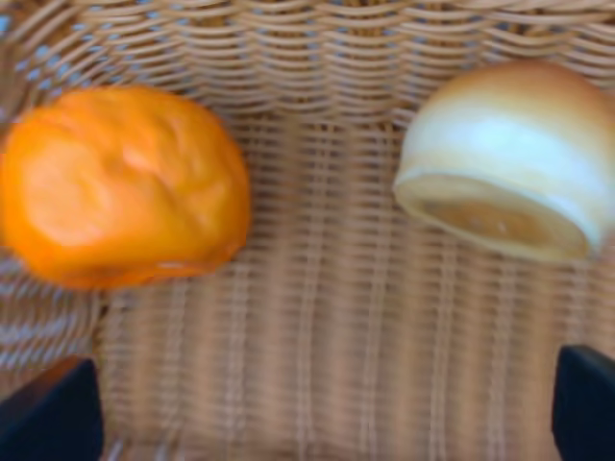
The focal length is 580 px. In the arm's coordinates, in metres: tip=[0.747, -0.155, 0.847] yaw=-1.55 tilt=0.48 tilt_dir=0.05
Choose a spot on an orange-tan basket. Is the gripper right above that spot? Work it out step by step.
Orange-tan basket: at (317, 318)
Going straight down, the gripper lands at: (321, 337)
Offset right in the picture ≈ -0.002 m
Offset up in the picture ≈ 0.007 m
Picture right, in the arm's axes = (cos(yaw), sin(yaw)) = (cos(-1.55), sin(-1.55)) = (0.021, -1.000)
Picture up, in the arm's axes = (-sin(yaw), cos(yaw)) = (1.000, 0.021)
Move = offset right × picture right + offset up × picture up = -0.002 × (0.021, -1.000) + 0.007 × (1.000, 0.021) = (0.007, 0.002) m
Goal = tip + move = (0.747, -0.155) + (0.007, 0.002) = (0.754, -0.153) m
Length of the move = √(0.007² + 0.002²) = 0.007 m
Lined up (within 0.02 m)? 0.007 < 0.02, so yes
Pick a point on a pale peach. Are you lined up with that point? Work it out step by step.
Pale peach: at (509, 158)
Going straight down, the gripper lands at: (321, 337)
Offset right in the picture ≈ 0.051 m
Offset up in the picture ≈ 0.055 m
Picture right, in the arm's axes = (cos(yaw), sin(yaw)) = (cos(-1.55), sin(-1.55)) = (0.021, -1.000)
Picture up, in the arm's axes = (-sin(yaw), cos(yaw)) = (1.000, 0.021)
Move = offset right × picture right + offset up × picture up = 0.051 × (0.021, -1.000) + 0.055 × (1.000, 0.021) = (0.056, -0.050) m
Goal = tip + move = (0.747, -0.155) + (0.056, -0.050) = (0.803, -0.205) m
Length of the move = √(0.056² + (-0.050)²) = 0.075 m
Lined up (within 0.02 m)? 0.075 ≥ 0.02, so no
